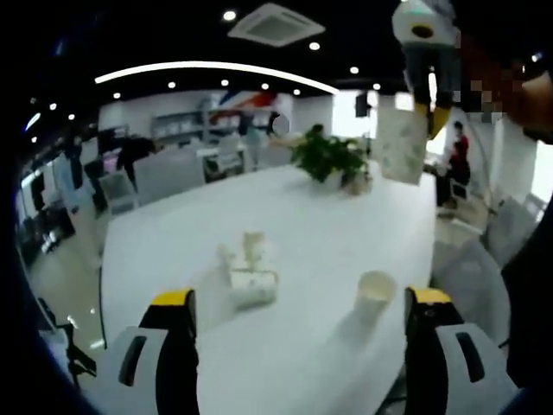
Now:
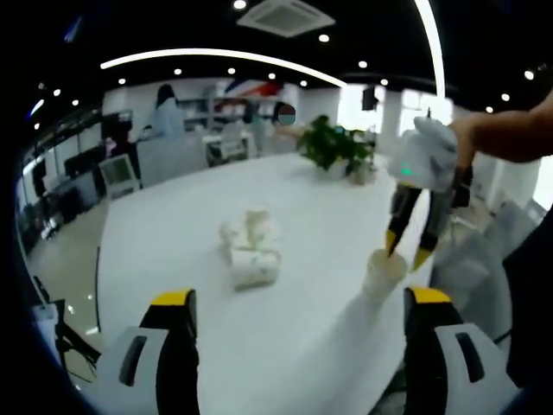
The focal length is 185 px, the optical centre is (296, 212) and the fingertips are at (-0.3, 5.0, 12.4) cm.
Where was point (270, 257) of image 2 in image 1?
[268, 277]
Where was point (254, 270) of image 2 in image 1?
[253, 291]
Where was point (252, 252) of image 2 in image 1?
[250, 274]
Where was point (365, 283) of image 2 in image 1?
[359, 299]
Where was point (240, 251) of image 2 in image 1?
[239, 272]
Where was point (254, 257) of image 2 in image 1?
[252, 279]
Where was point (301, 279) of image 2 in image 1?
[300, 297]
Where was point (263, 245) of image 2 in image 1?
[261, 266]
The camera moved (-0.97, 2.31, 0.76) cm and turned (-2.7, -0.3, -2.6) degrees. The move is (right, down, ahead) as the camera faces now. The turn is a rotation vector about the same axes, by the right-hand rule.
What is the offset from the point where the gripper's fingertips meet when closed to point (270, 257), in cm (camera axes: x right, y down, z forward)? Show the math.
Match in image 1: (268, 277)
Lens distortion: small
With the camera's turn undone = (268, 277) rotated by (2.7, 0.3, 2.6) degrees = (267, 266)
Disparity in y = 266 - 257 = 9 px, too small to triangulate
Depth ≈ 33.9 cm
Right of the camera ≈ -4.9 cm
Down from the camera ≈ 8.5 cm
Offset = (right, down, depth) - fingertips = (-4.9, 8.5, 33.9) - (-0.3, 5.0, 12.4) = (-4.6, 3.5, 21.5) cm
Between the fingers? no
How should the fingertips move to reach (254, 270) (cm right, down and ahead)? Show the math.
Match in image 1: (253, 291)
Lens distortion: small
With the camera's turn undone = (253, 291) rotated by (2.7, 0.3, 2.6) degrees = (252, 279)
Disparity in y = 279 - 270 = 9 px, too small to triangulate
Depth ≈ 31.2 cm
Right of the camera ≈ -7.4 cm
Down from the camera ≈ 10.3 cm
Offset = (right, down, depth) - fingertips = (-7.4, 10.3, 31.2) - (-0.3, 5.0, 12.4) = (-7.1, 5.3, 18.8) cm
Between the fingers? no
